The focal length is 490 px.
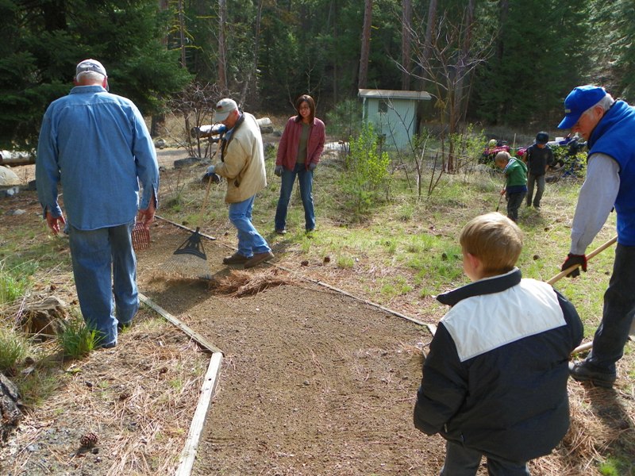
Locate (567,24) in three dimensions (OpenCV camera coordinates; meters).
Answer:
(14.67, -12.57, 29.06)

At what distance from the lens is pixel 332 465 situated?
8.81 ft

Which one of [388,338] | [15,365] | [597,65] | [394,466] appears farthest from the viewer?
[597,65]

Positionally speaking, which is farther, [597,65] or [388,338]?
[597,65]

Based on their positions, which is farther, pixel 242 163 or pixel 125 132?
pixel 242 163

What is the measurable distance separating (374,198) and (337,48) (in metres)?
28.0

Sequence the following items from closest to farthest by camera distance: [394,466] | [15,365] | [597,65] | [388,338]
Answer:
[394,466], [15,365], [388,338], [597,65]

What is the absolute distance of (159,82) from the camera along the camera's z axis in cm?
1038

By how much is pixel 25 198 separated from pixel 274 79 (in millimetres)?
29088

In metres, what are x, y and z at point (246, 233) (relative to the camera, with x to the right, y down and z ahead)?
(-0.82, -0.05, 5.71)

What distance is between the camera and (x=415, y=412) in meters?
1.95

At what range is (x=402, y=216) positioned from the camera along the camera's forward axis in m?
8.48

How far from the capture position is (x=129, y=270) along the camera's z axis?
3.92 m

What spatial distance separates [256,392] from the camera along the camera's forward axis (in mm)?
3348

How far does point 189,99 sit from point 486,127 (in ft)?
72.0

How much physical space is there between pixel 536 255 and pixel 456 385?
5084 mm

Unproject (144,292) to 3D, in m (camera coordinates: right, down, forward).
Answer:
(-1.76, 0.55, 5.02)

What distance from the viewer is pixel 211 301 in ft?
15.9

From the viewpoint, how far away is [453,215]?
28.7 feet

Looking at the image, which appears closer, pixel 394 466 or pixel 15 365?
pixel 394 466

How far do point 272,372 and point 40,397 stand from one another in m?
1.48

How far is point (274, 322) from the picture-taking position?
14.4 ft

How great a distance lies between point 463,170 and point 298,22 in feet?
112
